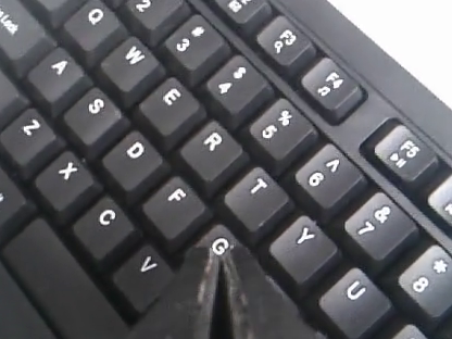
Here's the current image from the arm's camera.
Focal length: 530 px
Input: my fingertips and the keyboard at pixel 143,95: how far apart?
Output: 74 millimeters
